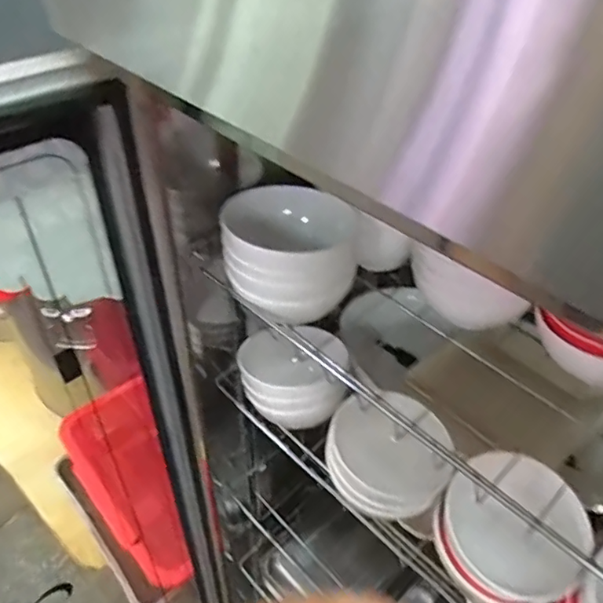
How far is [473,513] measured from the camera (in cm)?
49.4

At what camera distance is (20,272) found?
41.5cm

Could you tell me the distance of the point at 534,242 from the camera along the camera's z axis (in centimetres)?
75.1

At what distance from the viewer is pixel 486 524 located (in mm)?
491

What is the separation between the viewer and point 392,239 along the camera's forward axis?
1.728ft

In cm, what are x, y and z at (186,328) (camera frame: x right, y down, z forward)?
(-12.0, 2.8, 57.2)

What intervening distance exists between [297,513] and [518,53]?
0.831m

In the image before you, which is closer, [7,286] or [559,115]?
[7,286]

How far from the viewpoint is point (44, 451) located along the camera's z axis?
1216mm

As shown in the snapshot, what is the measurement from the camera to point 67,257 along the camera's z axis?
45.1 cm

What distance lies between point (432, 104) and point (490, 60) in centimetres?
8.2

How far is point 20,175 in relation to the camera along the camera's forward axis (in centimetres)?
38.6

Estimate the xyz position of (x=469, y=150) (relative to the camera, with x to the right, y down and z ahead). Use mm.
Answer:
(211, -190, 687)

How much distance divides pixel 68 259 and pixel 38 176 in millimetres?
80

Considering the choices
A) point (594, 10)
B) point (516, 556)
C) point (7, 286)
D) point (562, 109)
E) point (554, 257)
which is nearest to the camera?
point (7, 286)

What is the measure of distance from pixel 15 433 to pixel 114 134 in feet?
4.741

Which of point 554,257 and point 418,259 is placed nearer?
point 418,259

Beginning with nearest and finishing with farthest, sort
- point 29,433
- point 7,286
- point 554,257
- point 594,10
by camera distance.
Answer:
point 7,286 < point 594,10 < point 554,257 < point 29,433

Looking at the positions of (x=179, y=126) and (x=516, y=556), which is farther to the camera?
(x=179, y=126)

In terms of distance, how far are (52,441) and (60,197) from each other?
959 millimetres

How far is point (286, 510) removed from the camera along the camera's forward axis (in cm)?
102.3

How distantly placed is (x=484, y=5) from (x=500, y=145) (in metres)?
0.167

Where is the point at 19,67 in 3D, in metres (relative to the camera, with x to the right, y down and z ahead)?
(-0.174, -0.144, 0.338)
